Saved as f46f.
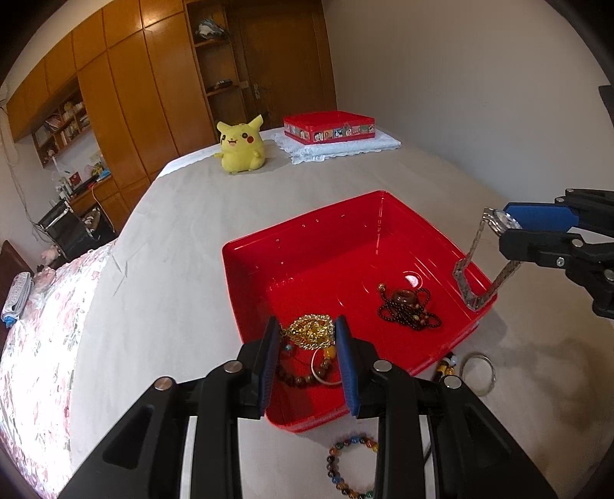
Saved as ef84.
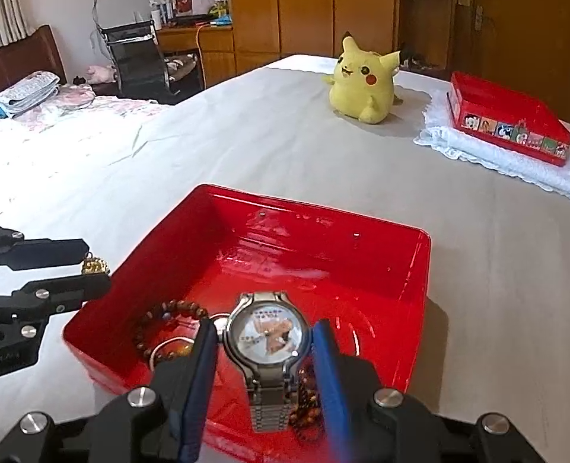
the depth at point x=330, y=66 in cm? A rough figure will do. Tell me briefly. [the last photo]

It's 103 cm away.

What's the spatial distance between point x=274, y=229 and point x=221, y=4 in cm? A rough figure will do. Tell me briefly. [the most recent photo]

Roughly 304 cm in a straight line.

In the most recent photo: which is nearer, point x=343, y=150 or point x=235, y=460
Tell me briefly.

Point x=235, y=460, by the look of it.

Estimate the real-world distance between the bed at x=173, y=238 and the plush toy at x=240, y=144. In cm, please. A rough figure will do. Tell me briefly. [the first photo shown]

About 29 cm.

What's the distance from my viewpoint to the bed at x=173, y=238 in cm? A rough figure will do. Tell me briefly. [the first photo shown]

It's about 43 cm away.

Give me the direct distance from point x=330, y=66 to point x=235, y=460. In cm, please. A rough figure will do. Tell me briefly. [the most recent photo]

They're about 106 cm apart.

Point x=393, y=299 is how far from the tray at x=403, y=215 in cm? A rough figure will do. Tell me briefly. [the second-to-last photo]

Around 12 cm.

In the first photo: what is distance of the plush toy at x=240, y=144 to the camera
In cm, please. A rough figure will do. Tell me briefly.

Around 54 cm.

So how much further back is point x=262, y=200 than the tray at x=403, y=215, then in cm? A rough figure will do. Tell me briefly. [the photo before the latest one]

The gap is 17 cm.

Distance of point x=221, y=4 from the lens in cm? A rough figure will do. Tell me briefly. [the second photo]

I'd say 266 cm.

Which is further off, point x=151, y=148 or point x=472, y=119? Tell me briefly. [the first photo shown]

Point x=151, y=148, I'd say.

